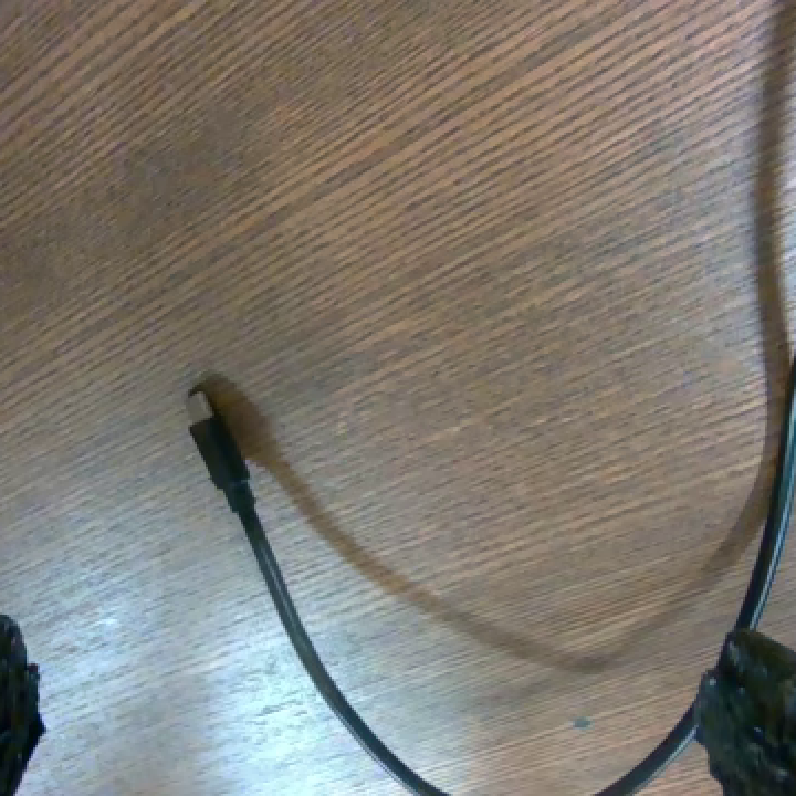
Q: In this wrist-cam shot, is the charger at (208, 425) on the left or the right side of the fingers?
A: left
Q: What forward advance puts the fingertips level with the charger at (208, 425)?
A: 3.5 inches
